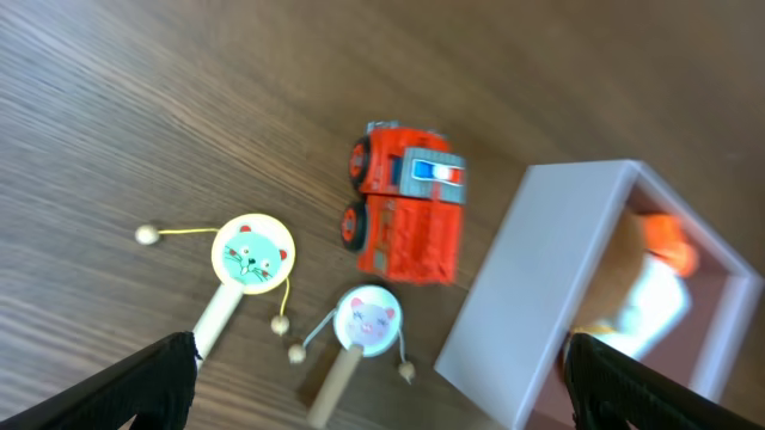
Is the red toy car within 30 cm of the gripper's fingertips by straight-line distance? True or false?

True.

would sliding the handle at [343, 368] to the right take it further from the gripper? True or false?

False.

To put the handle at the red toy car, which way in the frame must it move? Answer with up or down.

Up.

Hey, if I nudge the gripper 5 cm forward, are the fingertips going to end up short of the handle? True or false?

True.

